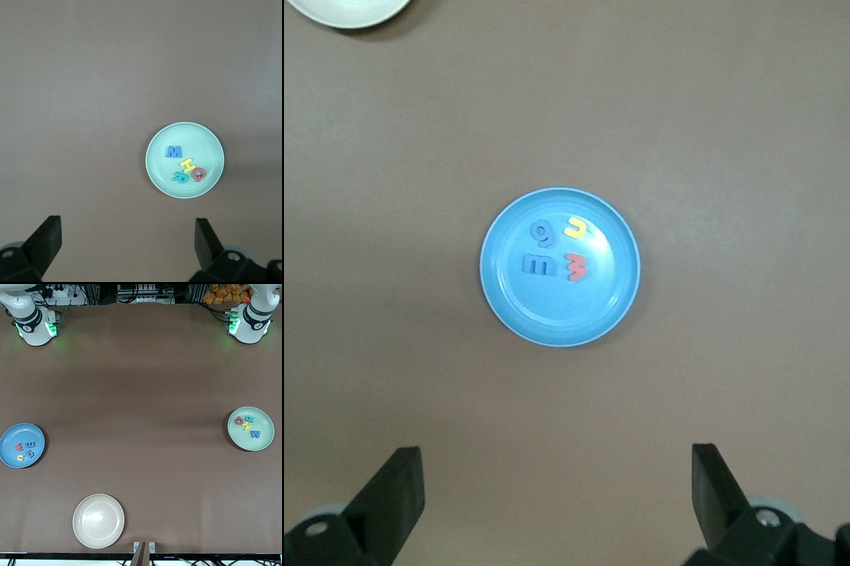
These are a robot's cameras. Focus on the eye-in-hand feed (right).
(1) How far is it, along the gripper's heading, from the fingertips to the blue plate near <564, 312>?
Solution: roughly 42.2 centimeters
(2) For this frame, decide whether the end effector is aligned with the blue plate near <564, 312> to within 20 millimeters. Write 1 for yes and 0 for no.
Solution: 0
